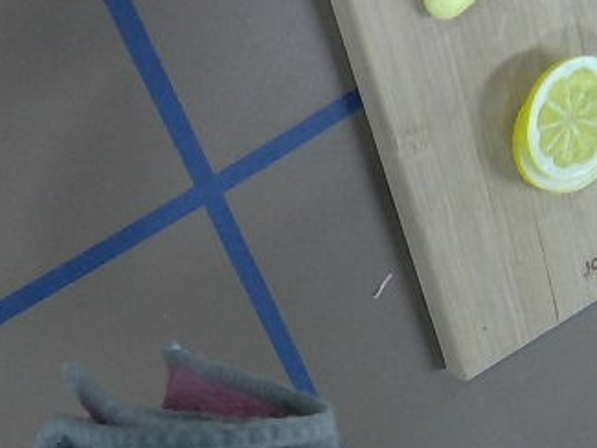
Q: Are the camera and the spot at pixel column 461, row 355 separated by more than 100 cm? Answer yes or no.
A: No
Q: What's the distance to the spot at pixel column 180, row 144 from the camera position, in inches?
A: 14.4 in
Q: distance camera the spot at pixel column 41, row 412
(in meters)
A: 0.369 m
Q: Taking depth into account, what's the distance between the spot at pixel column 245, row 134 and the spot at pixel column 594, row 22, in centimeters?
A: 18.1 cm
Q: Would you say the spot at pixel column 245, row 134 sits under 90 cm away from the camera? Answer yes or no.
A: Yes
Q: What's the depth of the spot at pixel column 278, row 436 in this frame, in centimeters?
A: 12.6 cm
